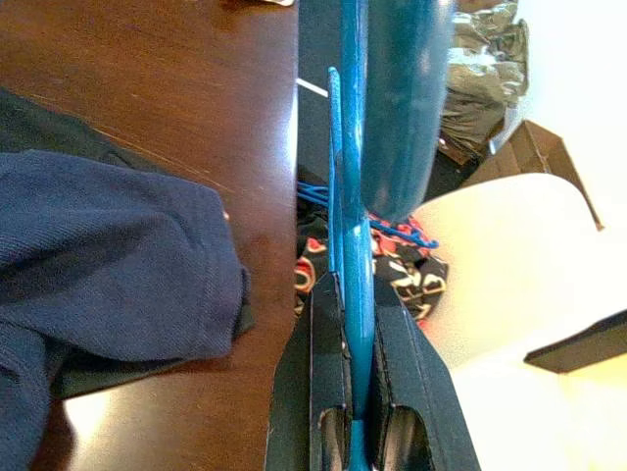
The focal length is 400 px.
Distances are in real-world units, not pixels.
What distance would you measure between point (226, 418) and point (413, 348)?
0.495ft

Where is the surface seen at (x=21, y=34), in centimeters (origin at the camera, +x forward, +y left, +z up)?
(29.2, 21.1, 14.3)

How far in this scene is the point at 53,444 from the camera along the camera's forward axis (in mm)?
167

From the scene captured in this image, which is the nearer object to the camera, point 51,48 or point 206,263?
point 206,263

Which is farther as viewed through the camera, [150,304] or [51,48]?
[51,48]

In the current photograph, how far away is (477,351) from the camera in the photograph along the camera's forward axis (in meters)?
0.383

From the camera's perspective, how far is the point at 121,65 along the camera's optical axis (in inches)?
12.40

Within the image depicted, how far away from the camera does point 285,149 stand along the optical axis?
0.333m

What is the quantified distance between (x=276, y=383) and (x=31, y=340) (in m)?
0.128

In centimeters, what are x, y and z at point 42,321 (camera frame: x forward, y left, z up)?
(15.4, 10.4, -3.5)

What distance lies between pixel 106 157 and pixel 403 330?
0.227 metres

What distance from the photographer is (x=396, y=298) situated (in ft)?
0.286

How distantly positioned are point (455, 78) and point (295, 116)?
1321 millimetres

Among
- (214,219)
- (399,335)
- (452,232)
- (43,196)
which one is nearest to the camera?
(399,335)

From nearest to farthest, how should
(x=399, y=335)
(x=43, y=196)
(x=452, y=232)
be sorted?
1. (x=399, y=335)
2. (x=43, y=196)
3. (x=452, y=232)

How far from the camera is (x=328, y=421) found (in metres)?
0.065

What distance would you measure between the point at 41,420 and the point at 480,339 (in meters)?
0.364

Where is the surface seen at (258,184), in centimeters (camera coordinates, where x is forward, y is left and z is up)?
(29.6, 4.0, 3.4)

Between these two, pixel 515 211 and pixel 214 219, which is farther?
pixel 515 211

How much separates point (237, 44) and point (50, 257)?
30.6cm

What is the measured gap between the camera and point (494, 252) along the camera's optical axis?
0.462 metres

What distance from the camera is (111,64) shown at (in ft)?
1.019

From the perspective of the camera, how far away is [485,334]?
0.394 metres
